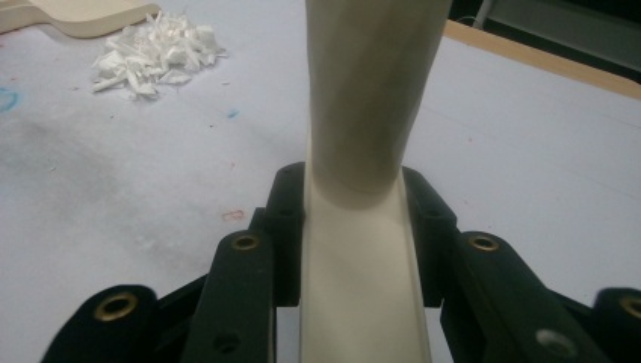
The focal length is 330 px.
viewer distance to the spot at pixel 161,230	211 millimeters
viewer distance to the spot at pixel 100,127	266 millimeters
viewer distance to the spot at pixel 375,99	72 millimeters
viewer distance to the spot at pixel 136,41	310 millimeters
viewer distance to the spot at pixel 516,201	245 millimeters
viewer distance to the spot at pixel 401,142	85 millimeters
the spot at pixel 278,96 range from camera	308 millimeters
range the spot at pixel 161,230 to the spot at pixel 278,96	161 millimeters
